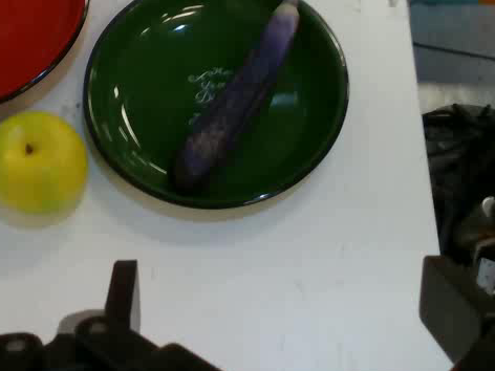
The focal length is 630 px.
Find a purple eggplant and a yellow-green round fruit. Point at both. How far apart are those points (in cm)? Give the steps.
Purple eggplant: at (214, 135), depth ≈ 51.2 cm
Yellow-green round fruit: at (35, 161), depth ≈ 48.7 cm
Offset in the image plane ≈ 14.2 cm
Depth offset = 51.2 - 48.7 = 2.5 cm
Total distance = √(offset in the image plane² + depth offset²) = √(14.2² + 2.5²) = 14.4 cm
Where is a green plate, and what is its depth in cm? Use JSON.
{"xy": [174, 46], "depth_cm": 59.1}
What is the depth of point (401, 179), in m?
0.527
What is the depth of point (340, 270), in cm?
50.2
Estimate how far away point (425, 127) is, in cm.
100.2
